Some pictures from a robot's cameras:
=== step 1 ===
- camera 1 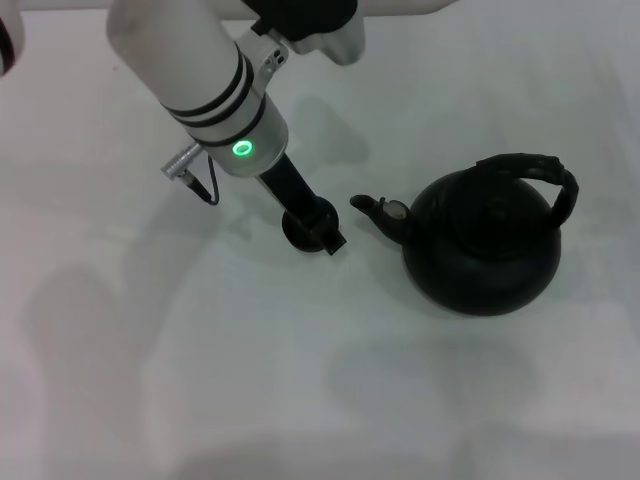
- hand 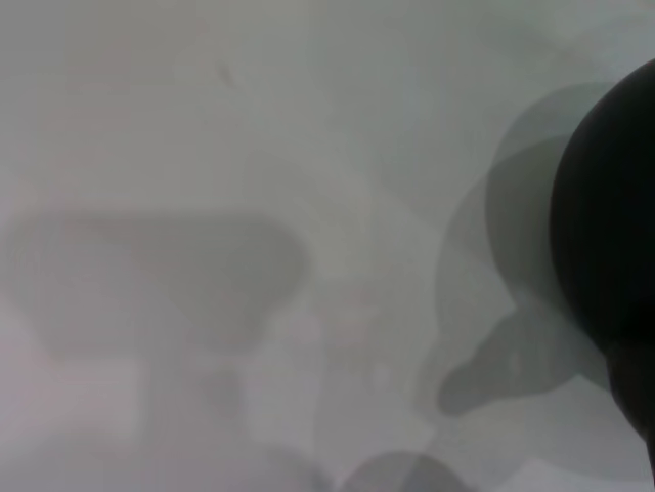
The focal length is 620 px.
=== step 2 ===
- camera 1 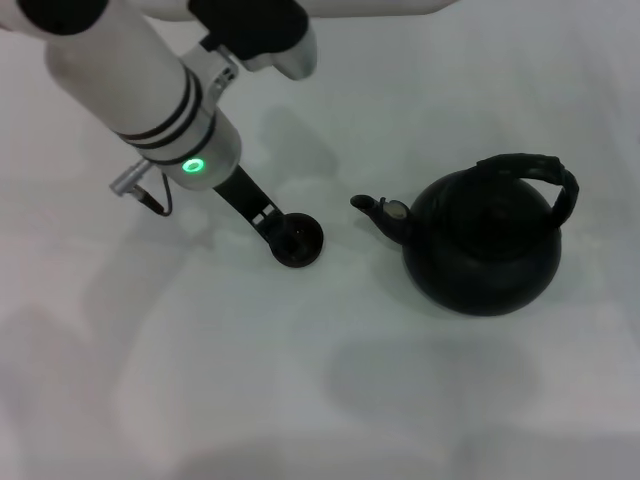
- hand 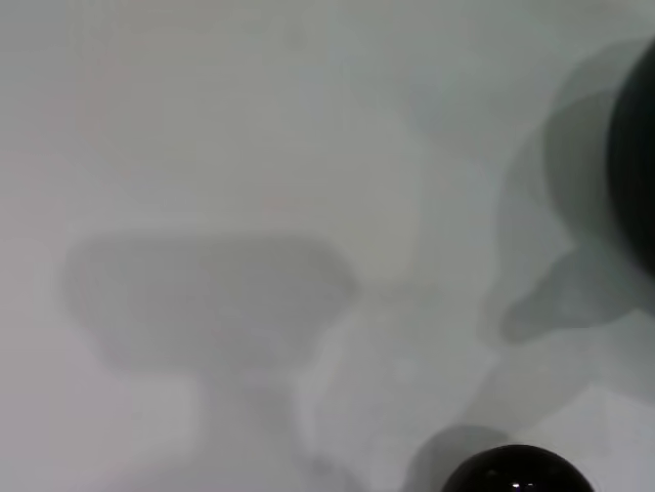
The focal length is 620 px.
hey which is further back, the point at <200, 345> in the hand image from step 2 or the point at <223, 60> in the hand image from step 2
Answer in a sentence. As for the point at <200, 345> in the hand image from step 2 and the point at <223, 60> in the hand image from step 2, the farther away is the point at <223, 60> in the hand image from step 2.
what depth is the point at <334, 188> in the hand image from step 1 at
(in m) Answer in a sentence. The depth at the point at <334, 188> in the hand image from step 1 is 0.230 meters.
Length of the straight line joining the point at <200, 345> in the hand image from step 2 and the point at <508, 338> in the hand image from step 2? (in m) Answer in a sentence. The actual distance between the point at <200, 345> in the hand image from step 2 and the point at <508, 338> in the hand image from step 2 is close to 0.111 meters.
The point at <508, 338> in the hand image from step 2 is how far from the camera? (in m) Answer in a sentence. The photo places the point at <508, 338> in the hand image from step 2 at a depth of 0.228 meters.
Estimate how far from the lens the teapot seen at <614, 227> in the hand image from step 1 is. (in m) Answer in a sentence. The teapot seen at <614, 227> in the hand image from step 1 has a depth from the camera of 0.178 meters.
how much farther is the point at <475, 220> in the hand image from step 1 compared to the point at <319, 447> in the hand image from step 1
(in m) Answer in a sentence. The range offset of the point at <475, 220> in the hand image from step 1 beyond the point at <319, 447> in the hand image from step 1 is 0.031 meters.
